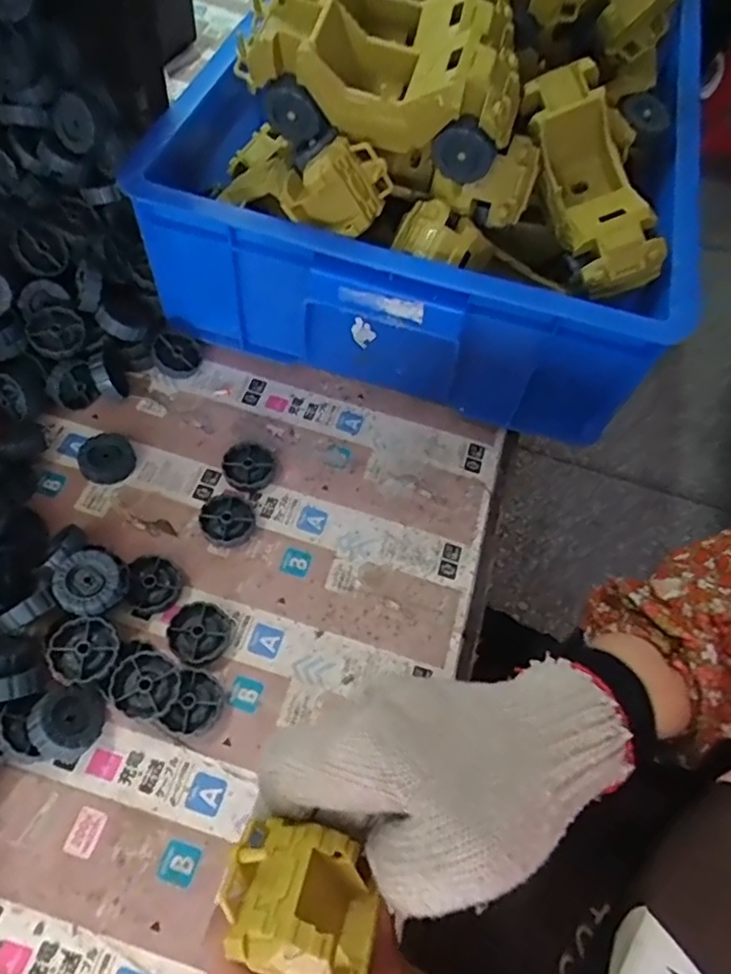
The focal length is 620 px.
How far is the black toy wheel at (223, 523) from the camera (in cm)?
44.1
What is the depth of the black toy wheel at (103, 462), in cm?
45.7
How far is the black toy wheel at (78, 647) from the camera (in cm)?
37.8
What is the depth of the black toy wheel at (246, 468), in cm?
46.2
